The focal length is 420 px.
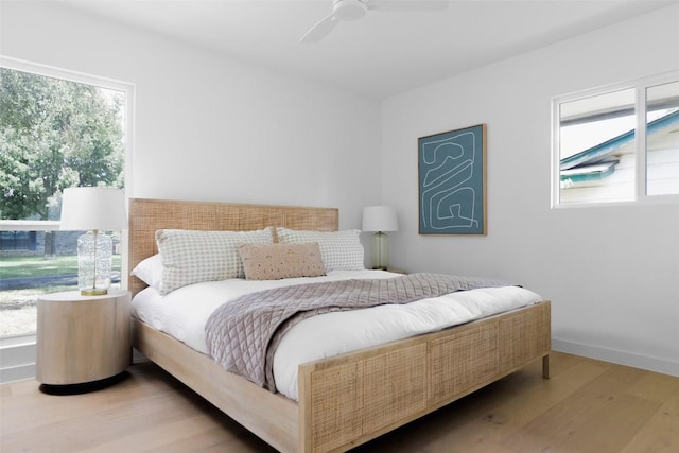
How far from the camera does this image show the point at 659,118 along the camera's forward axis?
9.68 ft

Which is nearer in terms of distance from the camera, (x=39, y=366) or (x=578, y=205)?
(x=39, y=366)

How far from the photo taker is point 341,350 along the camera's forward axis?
5.09 ft

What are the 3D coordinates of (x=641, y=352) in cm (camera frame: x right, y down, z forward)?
(211, 88, 294)

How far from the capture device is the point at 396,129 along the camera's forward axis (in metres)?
4.66

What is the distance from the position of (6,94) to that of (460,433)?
3337mm

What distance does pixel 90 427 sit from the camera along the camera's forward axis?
6.56 feet

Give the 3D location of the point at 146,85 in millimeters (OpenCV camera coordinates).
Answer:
(-1444, -1058, 3154)

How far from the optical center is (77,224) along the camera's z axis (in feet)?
8.15

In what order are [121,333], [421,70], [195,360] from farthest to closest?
[421,70], [121,333], [195,360]

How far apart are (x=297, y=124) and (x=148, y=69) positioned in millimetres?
1402

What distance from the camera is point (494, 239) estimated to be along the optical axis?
3.77 meters

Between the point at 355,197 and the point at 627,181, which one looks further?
the point at 355,197

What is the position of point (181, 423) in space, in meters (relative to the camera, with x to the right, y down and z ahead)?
(-0.76, 0.96, 2.04)

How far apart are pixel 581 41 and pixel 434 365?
9.28 ft

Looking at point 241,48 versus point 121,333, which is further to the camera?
point 241,48

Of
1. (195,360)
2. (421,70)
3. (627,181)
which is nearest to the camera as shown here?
(195,360)

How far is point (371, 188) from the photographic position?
4730mm

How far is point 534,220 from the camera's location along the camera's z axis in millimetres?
3506

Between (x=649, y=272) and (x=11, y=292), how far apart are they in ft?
13.9

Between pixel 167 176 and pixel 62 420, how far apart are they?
178 cm

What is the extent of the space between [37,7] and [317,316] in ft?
9.06

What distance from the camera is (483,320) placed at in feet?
7.22
